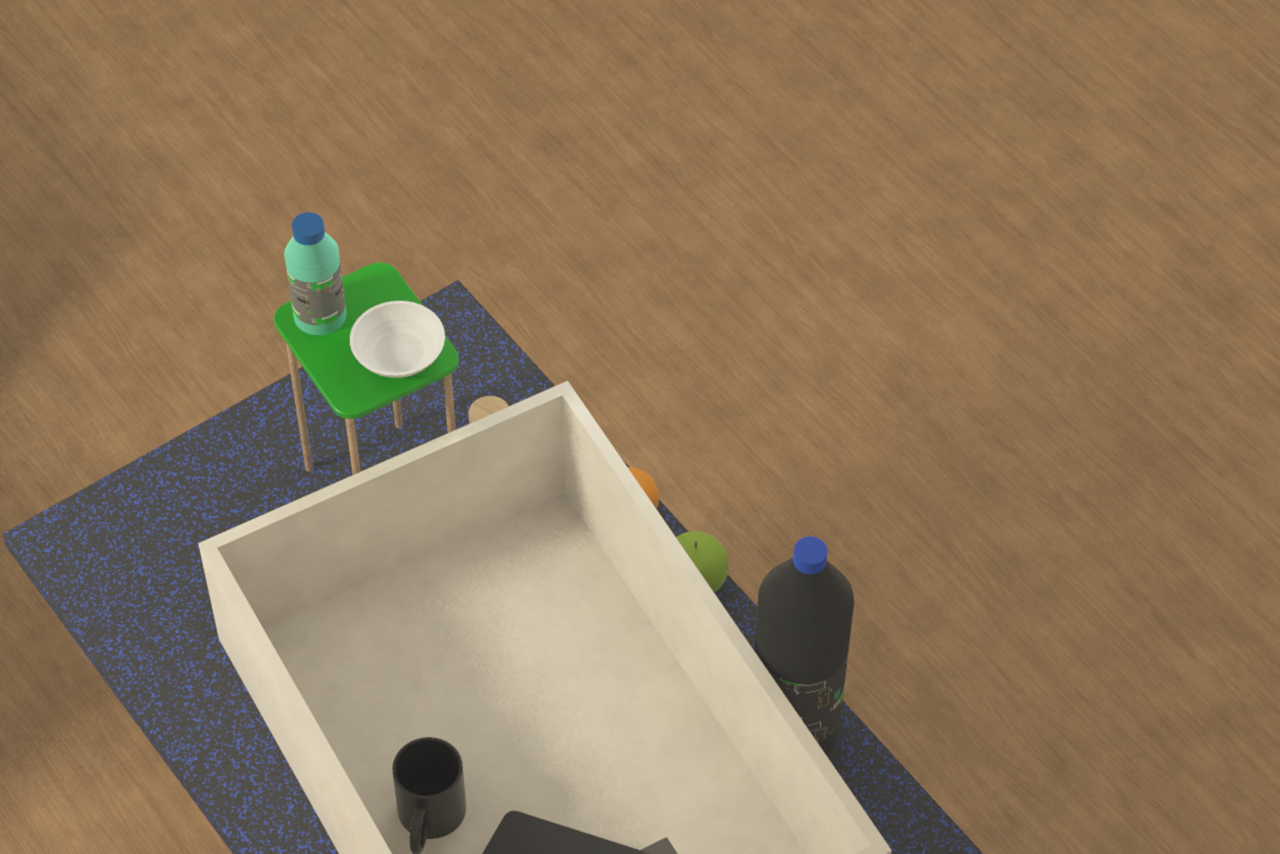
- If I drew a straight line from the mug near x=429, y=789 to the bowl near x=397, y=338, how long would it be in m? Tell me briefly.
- The estimated distance from the bowl near x=397, y=338 to the mug near x=429, y=789 is 0.44 meters.
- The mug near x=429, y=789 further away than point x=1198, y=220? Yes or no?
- No.
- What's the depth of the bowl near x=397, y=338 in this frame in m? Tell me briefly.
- Relative to the camera, the bowl near x=397, y=338 sits at a depth of 2.73 meters.
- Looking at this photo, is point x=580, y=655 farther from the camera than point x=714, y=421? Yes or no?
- No.
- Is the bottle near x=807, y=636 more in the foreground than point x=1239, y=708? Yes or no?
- Yes.
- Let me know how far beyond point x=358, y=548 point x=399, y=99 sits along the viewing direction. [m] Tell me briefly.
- Compared with point x=358, y=548, point x=399, y=99 is farther from the lens by 1.38 meters.
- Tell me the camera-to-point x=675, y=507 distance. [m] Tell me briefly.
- In camera coordinates, point x=675, y=507 has a depth of 3.75 meters.
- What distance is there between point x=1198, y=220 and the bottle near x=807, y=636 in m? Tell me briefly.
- The direct distance between point x=1198, y=220 and the bottle near x=807, y=636 works out to 1.70 meters.
